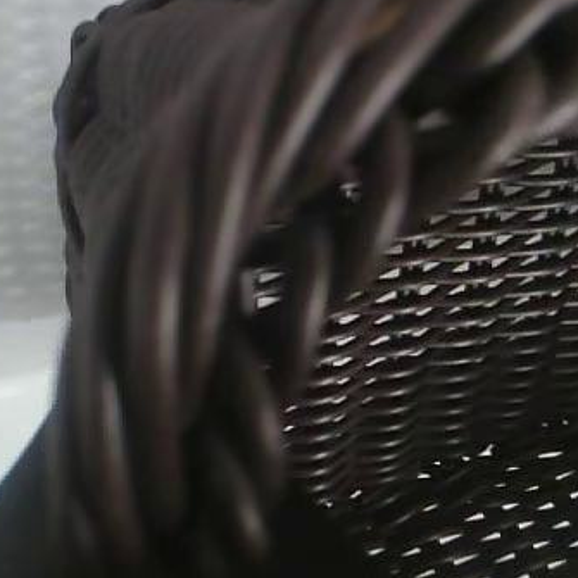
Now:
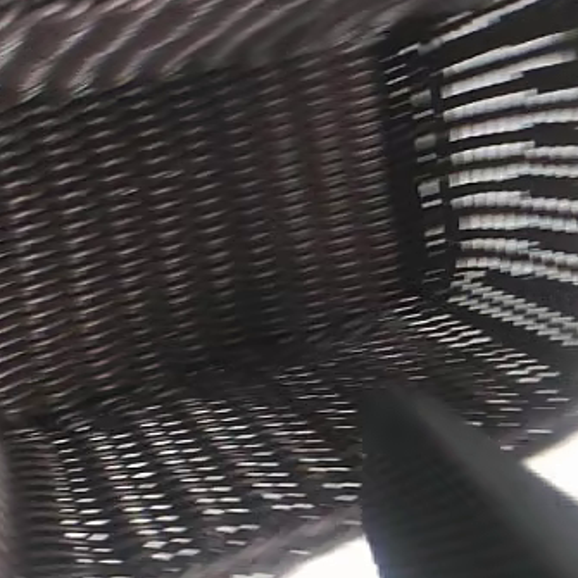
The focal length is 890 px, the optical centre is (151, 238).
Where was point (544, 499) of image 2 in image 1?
on the gripper
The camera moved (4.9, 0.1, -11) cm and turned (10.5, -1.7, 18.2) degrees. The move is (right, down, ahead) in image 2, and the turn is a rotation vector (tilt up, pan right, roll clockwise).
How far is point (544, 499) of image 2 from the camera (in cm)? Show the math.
Match in image 1: it moves with the camera, so can't triangulate
Depth by eye ≈ 9.2 cm
